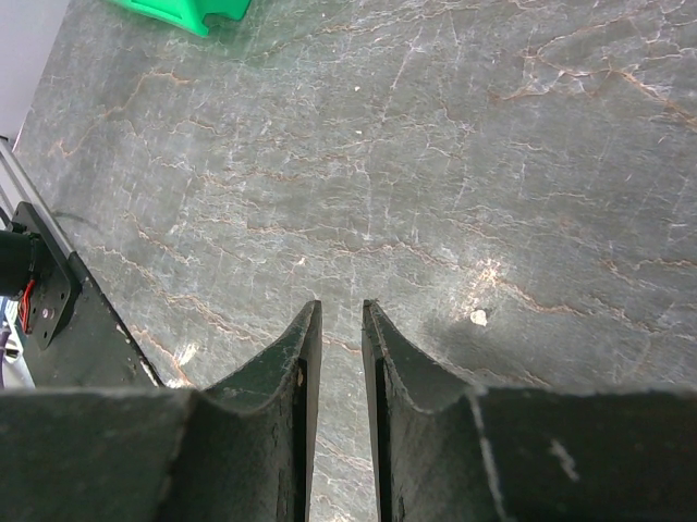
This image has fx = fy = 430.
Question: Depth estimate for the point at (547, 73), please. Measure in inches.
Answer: Roughly 6.6 inches from the viewpoint.

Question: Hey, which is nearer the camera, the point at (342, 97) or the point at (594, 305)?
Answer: The closer one is the point at (594, 305).

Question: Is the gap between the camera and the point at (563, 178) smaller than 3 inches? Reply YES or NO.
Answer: NO

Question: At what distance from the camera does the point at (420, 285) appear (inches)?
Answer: 7.3 inches, roughly.

